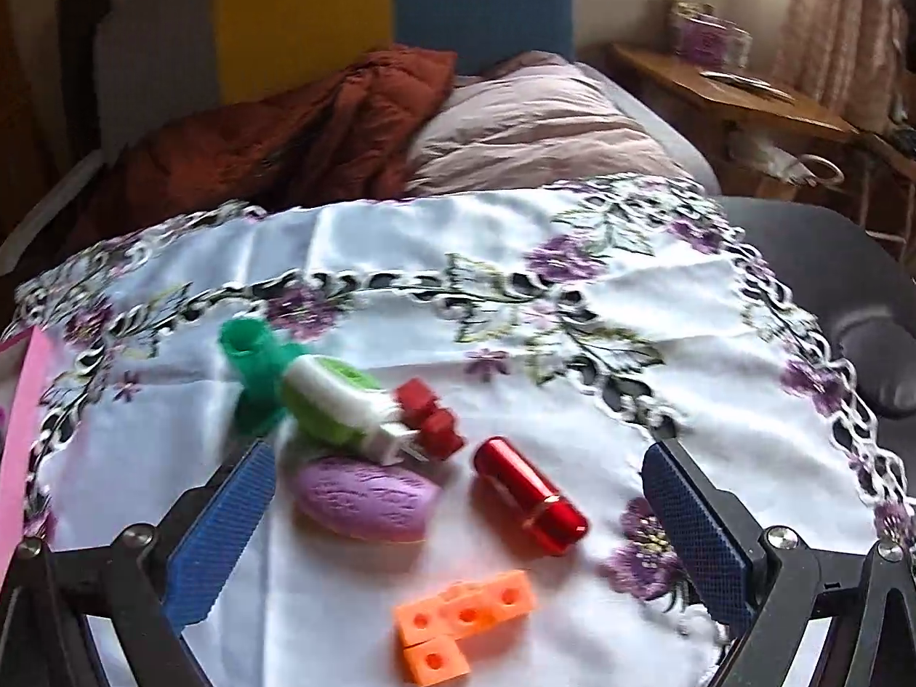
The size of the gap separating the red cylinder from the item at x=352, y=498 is 2 cm.
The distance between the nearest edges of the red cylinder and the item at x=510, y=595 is 2 cm.
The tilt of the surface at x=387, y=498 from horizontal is 7 degrees.
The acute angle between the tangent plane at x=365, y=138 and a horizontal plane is 45 degrees.
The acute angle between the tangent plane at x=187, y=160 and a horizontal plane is 8 degrees.
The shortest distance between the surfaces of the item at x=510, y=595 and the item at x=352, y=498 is 4 cm.
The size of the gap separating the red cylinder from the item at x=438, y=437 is 1 cm.
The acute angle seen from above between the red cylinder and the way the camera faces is 36 degrees.
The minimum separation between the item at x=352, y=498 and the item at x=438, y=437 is 2 cm.
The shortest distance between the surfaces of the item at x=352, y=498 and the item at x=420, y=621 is 3 cm.
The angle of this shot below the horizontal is 48 degrees.
